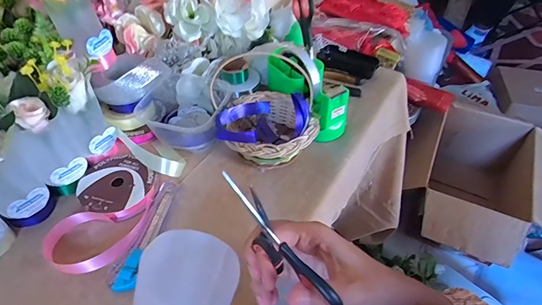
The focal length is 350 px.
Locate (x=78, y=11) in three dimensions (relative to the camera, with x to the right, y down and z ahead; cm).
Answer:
(-25.3, -18.5, 46.3)

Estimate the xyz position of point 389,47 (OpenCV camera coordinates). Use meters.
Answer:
(0.333, -0.294, 0.978)

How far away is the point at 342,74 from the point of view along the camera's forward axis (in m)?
0.611

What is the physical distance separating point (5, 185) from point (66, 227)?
0.283ft

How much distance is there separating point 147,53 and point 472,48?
5.438 ft

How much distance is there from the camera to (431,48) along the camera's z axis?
0.900 meters

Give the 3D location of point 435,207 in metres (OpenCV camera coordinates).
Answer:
(0.360, 0.120, 0.761)

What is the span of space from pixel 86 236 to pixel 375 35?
2.817 ft

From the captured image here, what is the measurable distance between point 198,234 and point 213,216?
232 millimetres

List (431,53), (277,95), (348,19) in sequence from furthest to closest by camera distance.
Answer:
(348,19)
(431,53)
(277,95)

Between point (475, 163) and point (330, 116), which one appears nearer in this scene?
point (330, 116)

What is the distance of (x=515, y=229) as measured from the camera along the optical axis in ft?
2.340

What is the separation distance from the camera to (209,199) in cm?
45.4

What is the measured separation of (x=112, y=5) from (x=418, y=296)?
57.6cm

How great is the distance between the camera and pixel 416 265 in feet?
2.704

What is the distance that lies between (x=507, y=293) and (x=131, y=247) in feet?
2.908

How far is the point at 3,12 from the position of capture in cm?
50.8

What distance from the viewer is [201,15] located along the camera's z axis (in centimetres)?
54.2

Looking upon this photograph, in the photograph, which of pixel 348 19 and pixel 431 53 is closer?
pixel 431 53

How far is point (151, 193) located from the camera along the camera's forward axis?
450 mm

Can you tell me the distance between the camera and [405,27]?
3.368ft

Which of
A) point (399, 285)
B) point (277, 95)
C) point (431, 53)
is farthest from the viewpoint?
point (431, 53)

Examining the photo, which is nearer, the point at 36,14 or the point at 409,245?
the point at 36,14
